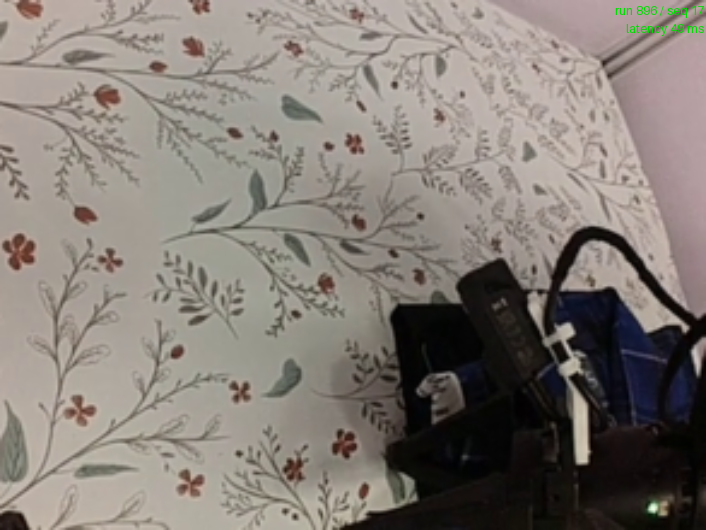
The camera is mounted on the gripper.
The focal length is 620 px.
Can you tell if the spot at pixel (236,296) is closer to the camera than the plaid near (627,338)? Yes.
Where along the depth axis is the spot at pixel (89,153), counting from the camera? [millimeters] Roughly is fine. 296 mm.
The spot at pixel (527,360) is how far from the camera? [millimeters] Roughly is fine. 253 mm.
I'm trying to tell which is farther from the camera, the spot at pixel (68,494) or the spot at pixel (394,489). The spot at pixel (394,489).
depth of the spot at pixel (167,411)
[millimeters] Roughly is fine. 279 mm.
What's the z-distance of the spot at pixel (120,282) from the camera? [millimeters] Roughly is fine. 286 mm.
